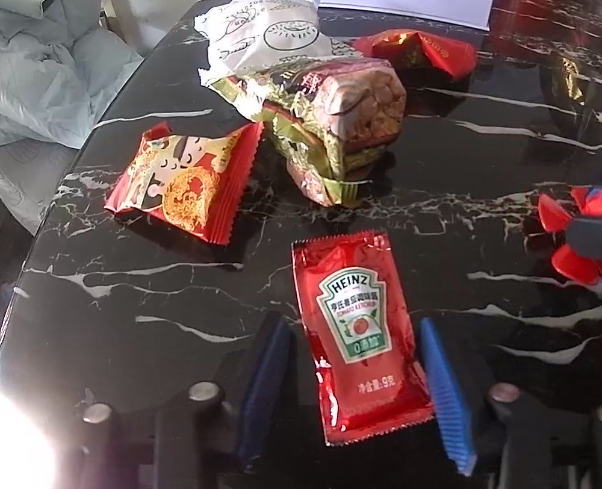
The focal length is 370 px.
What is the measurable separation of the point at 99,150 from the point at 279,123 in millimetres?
127

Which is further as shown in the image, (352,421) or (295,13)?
(295,13)

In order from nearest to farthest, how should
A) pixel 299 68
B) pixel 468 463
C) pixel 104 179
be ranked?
pixel 468 463 → pixel 299 68 → pixel 104 179

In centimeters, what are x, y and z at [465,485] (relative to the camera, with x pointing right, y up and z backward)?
(5.1, -8.3, -9.6)

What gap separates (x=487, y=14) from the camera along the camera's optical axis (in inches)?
8.49

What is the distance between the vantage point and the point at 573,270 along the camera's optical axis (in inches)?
4.83

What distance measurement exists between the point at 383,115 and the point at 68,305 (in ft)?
0.543

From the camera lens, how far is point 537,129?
0.170 metres

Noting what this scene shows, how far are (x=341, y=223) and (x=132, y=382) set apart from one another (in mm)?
108

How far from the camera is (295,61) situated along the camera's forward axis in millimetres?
172

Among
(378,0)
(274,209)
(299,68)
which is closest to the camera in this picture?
(299,68)

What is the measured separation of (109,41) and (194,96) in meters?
0.702

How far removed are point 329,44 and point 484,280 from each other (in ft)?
0.455

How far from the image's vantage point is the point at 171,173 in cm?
14.5

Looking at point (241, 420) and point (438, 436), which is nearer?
point (241, 420)

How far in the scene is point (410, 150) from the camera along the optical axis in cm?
16.9

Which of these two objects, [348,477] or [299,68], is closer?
[348,477]

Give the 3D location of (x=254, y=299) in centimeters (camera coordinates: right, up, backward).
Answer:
(-1.8, -2.1, -14.1)

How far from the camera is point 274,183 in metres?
0.168

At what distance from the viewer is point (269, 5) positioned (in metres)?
0.179

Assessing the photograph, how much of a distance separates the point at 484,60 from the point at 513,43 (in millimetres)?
49

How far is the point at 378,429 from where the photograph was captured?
4.09 inches

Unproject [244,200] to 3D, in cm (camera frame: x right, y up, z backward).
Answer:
(-2.6, 2.0, -16.4)
